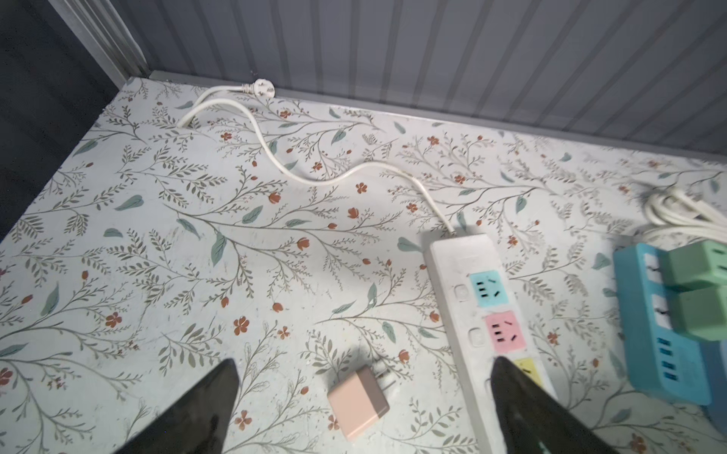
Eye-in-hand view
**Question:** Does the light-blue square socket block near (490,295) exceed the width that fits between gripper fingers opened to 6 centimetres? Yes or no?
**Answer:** no

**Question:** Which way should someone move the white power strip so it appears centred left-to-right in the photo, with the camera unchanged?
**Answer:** left

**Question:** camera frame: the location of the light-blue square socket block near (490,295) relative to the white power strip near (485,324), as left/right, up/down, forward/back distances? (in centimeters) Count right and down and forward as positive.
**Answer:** 1.1, -2.4, 1.3

